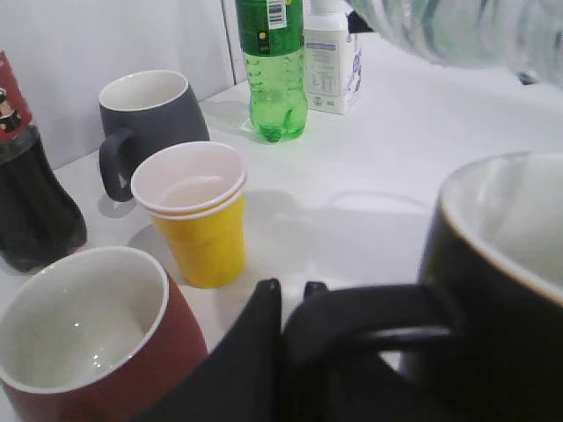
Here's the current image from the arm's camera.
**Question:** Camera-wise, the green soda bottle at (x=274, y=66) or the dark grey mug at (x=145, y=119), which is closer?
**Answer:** the dark grey mug

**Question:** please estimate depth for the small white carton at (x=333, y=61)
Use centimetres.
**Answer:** 45.6 cm

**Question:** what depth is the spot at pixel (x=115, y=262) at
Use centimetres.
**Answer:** 22.8 cm

